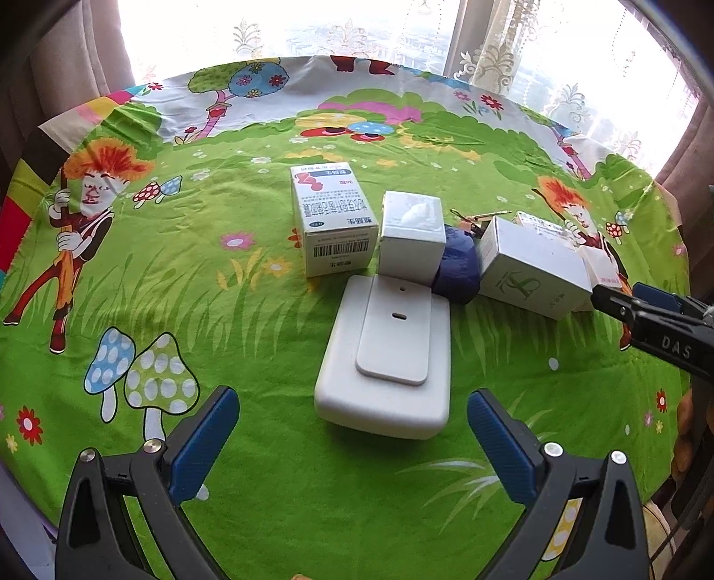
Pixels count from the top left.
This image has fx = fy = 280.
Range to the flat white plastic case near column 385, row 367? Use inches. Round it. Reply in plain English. The depth of the flat white plastic case near column 385, row 367 is 5 in.
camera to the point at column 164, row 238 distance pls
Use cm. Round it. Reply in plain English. Relative to the camera, the point at column 164, row 238 sits at a depth of 18 cm.
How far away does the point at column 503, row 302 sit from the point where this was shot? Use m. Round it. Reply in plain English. The range from the camera to the point at column 503, row 302 is 0.17 m.
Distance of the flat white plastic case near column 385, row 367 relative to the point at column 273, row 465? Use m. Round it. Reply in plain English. The estimated distance from the flat white plastic case near column 385, row 367 to the point at column 273, row 465 is 0.07 m.
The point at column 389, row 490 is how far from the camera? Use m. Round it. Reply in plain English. The range from the camera to the point at column 389, row 490 is 0.11 m.
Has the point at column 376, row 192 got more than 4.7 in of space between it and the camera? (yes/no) Yes.
